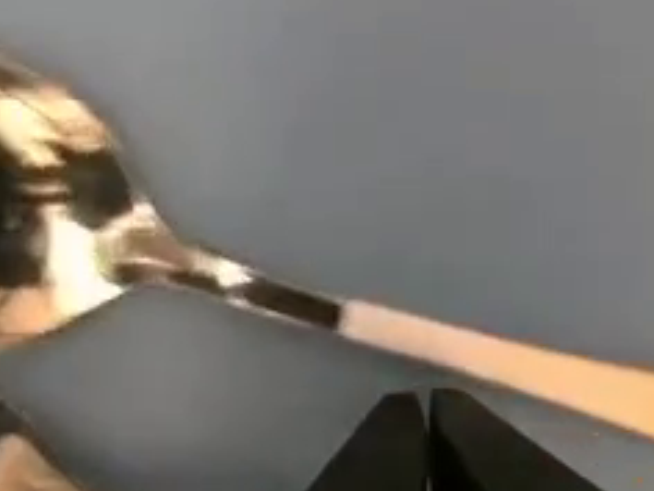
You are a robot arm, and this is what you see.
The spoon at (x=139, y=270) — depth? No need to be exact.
around 11 centimetres
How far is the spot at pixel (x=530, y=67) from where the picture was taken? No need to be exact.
around 11 centimetres
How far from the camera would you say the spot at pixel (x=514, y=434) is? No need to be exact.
around 9 centimetres
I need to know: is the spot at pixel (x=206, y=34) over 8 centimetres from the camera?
yes
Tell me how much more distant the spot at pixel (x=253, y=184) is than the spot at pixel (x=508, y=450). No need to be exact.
around 3 centimetres
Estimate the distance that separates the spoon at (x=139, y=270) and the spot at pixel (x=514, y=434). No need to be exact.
around 5 centimetres
